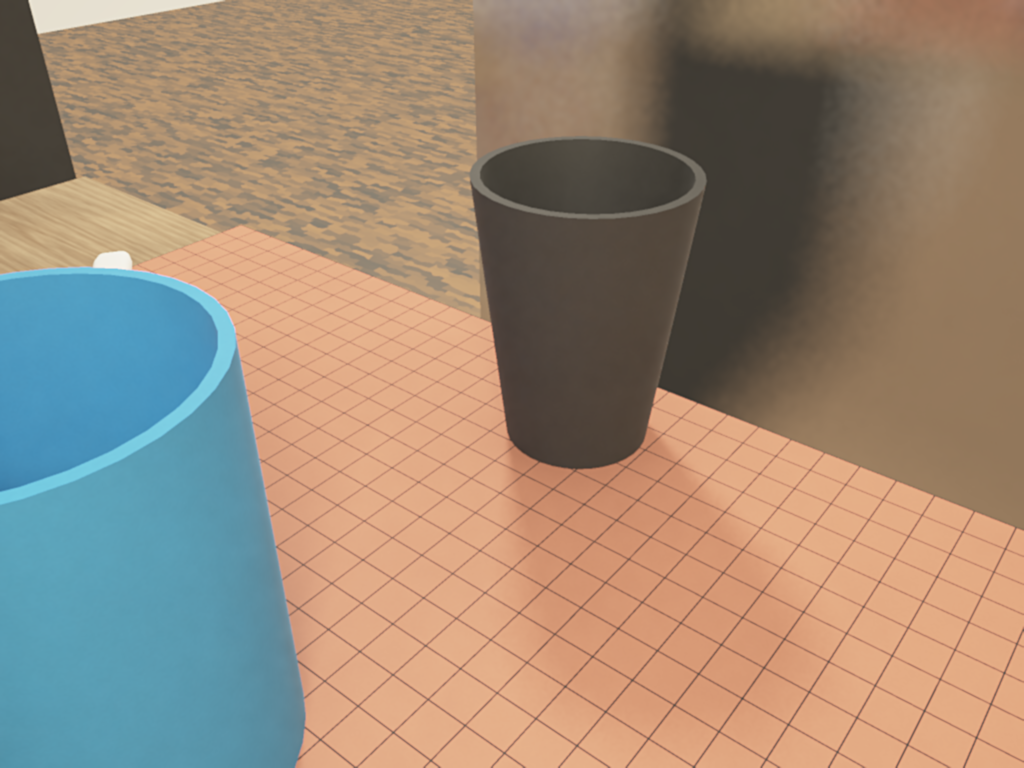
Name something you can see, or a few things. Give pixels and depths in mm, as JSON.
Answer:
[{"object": "cup", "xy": [583, 286], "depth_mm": 252}]

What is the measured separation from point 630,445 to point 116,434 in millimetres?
157

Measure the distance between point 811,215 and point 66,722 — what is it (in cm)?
58.4

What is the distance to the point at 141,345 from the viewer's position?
0.195 metres

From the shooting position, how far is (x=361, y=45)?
4063mm

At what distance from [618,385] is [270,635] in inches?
5.21

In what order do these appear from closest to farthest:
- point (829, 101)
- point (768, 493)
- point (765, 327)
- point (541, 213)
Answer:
point (541, 213) → point (768, 493) → point (829, 101) → point (765, 327)

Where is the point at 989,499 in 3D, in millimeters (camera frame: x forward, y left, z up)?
(640, -332, -80)

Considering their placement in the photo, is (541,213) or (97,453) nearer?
(97,453)

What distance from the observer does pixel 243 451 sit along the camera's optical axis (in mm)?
165

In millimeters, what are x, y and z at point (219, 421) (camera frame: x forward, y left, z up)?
(154, 49, -6)

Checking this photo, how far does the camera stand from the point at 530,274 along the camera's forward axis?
0.255 metres

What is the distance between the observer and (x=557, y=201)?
0.302 meters

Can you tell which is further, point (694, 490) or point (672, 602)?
point (694, 490)

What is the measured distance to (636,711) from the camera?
0.219 meters

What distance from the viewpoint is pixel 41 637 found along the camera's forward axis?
140 mm

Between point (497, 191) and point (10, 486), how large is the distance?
158 millimetres

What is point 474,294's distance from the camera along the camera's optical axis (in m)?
2.043
